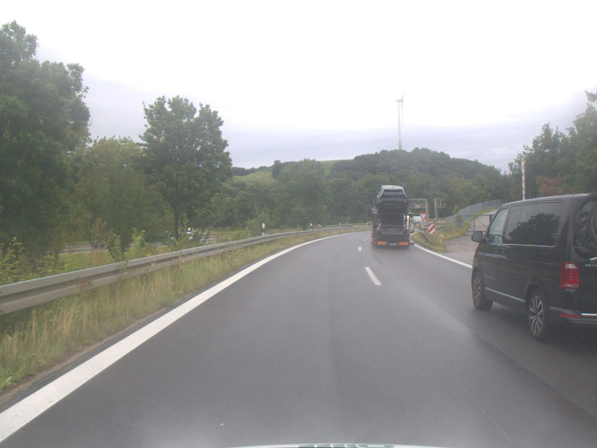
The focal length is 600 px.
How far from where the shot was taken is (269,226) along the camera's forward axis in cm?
3251

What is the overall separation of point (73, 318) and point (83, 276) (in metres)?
1.45

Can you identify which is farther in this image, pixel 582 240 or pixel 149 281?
pixel 149 281

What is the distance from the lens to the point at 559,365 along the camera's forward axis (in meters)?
6.60

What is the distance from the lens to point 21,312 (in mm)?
7338

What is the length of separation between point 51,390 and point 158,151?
3262 centimetres

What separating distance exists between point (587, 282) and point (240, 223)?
2396cm

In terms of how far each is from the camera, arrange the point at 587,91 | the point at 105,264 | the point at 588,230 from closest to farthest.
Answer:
the point at 588,230
the point at 105,264
the point at 587,91

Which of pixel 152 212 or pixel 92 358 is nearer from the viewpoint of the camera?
pixel 92 358

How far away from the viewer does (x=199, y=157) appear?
3863 cm

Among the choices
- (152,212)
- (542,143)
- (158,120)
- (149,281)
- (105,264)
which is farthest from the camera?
(542,143)

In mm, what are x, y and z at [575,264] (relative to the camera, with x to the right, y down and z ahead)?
(3044, 423, 6546)

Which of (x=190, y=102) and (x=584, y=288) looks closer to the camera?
(x=584, y=288)

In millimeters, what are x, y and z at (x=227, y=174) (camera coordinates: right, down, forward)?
(-4653, -3073, 39434)

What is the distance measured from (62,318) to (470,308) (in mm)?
6986

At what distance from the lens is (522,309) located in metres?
8.92

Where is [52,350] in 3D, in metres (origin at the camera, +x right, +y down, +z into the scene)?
(-2.65, 1.29, 6.56)

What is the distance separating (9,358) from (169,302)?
4.76m

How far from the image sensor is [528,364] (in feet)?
21.7

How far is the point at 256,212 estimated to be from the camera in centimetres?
3233

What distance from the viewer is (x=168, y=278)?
12554mm

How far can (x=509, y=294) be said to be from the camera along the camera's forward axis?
9.44 meters

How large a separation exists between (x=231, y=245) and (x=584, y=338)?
15531mm
